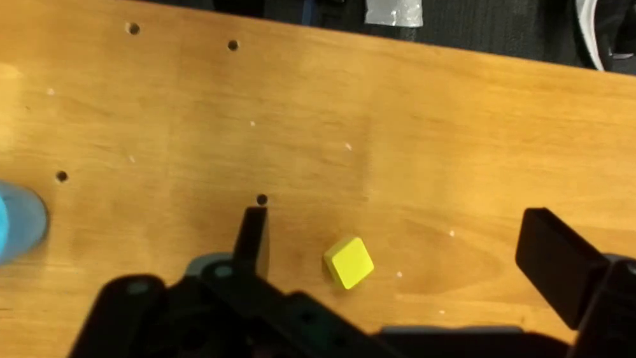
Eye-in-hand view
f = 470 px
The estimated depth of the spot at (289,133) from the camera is 0.394m.
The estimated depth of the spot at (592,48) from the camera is 0.968m.
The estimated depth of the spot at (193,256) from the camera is 0.376m.
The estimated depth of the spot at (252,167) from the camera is 0.388m.
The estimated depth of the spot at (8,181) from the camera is 0.335m.
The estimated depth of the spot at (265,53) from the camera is 0.398m.
